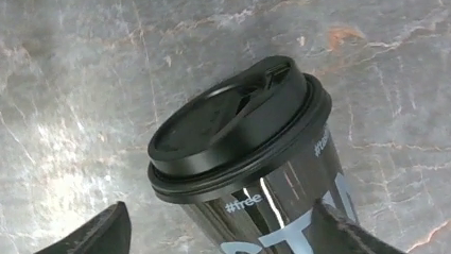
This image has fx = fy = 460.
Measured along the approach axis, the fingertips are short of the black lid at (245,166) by 3 centimetres.
